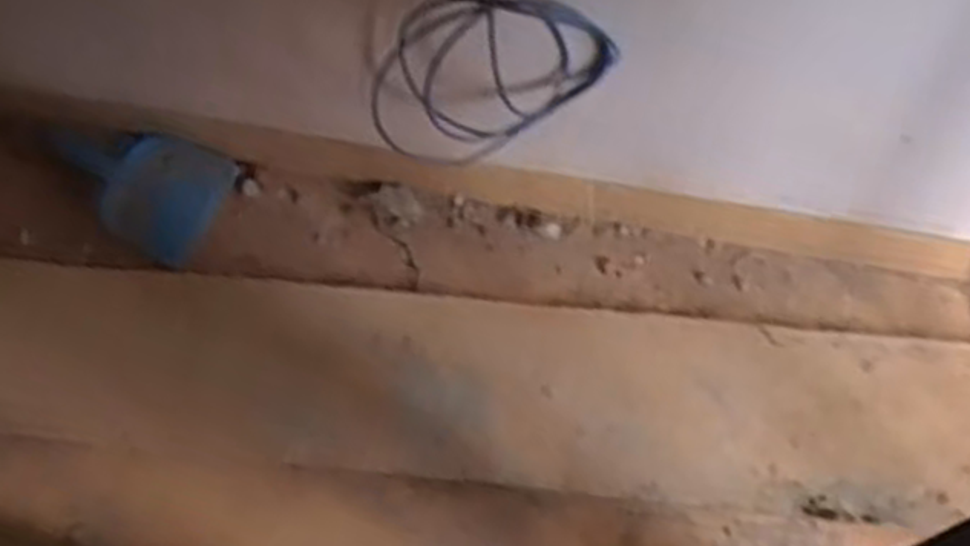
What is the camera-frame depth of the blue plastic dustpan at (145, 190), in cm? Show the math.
Edges: (62, 163), (239, 165)
Real size parallel to the image plane ≈ 23.1 cm
Size in pixels = √((239 - 62)² + (165 - 163)²) = 177 px
Focal length ≈ 1140 px
Depth = focal length × real size / size in pixels = 1140 × 23.1 / 177 = 148.8 cm
